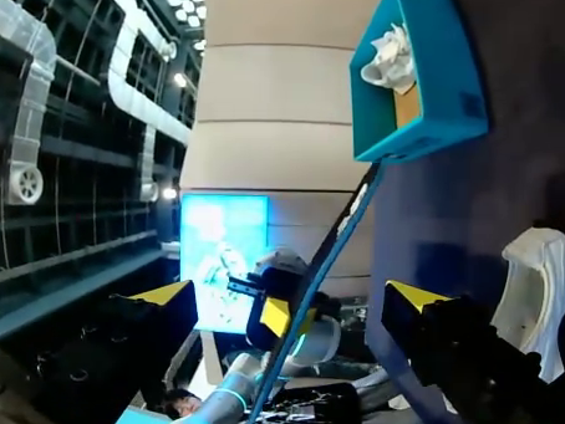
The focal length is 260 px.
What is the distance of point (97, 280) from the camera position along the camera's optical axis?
12.224 feet

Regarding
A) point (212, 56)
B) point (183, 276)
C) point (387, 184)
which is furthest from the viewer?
point (212, 56)

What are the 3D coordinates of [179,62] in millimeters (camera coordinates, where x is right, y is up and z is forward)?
(-2425, 3400, 5022)

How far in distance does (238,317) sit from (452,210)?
1726mm

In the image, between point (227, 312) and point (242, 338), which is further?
point (242, 338)

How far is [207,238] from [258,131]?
979 mm

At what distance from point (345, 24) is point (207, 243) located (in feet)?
7.465

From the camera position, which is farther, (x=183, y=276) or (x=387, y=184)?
(x=183, y=276)

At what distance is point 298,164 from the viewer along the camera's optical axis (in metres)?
2.032

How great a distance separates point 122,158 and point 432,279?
562.2cm

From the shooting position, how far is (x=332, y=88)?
2154mm

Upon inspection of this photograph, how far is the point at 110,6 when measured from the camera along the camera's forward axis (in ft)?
9.172

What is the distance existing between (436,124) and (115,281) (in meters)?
5.346

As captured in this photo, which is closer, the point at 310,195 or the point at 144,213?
the point at 310,195

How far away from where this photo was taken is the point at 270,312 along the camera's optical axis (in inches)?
8.81

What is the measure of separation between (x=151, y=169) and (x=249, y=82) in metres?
3.912

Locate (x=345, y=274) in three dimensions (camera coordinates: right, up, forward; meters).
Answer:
(0.533, -0.539, 2.161)

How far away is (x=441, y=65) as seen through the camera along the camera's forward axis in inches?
11.99

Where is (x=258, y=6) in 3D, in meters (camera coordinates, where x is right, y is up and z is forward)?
(-0.238, 1.840, 1.827)

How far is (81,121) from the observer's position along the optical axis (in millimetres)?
3230

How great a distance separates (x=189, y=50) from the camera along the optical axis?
4.970 m

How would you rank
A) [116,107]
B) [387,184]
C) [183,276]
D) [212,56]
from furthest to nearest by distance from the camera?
[116,107] → [212,56] → [183,276] → [387,184]

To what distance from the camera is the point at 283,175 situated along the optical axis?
6.555 ft
